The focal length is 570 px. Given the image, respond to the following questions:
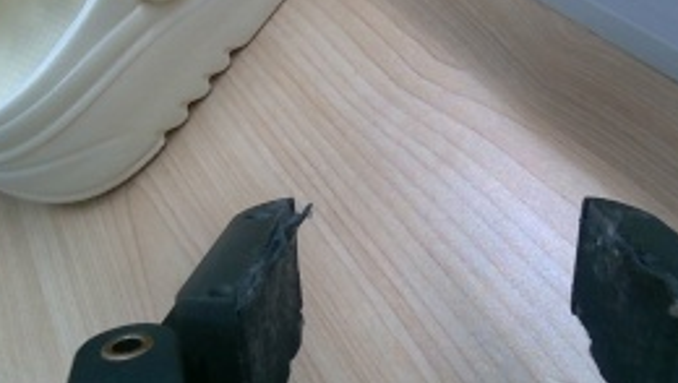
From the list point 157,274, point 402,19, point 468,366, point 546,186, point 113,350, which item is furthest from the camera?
point 402,19

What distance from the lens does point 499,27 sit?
0.218 metres

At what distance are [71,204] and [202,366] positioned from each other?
0.644ft

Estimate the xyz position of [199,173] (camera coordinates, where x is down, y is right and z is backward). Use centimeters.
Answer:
(-0.7, -5.4, -22.8)

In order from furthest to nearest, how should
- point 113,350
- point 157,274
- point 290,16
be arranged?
1. point 290,16
2. point 157,274
3. point 113,350

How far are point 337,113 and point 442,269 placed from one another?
0.079 meters

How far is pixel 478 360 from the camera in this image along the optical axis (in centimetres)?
15.5

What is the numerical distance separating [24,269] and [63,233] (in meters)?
0.020

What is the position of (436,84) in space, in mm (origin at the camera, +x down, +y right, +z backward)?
(-40, 37, -213)

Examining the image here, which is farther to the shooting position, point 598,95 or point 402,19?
point 402,19

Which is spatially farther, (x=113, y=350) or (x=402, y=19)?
(x=402, y=19)

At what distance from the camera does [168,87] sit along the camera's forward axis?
231mm

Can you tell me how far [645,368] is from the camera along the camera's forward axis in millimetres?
74

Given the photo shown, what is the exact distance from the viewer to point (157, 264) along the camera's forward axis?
8.31 inches

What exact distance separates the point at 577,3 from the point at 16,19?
0.229 metres

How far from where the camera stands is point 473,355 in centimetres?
15.6

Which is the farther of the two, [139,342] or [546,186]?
[546,186]

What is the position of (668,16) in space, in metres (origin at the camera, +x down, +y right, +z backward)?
(-0.060, 0.113, -0.185)

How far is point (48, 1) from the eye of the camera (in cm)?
26.1

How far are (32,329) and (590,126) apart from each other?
0.210 meters

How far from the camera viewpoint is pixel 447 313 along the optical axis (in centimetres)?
16.5

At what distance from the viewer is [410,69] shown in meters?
0.222
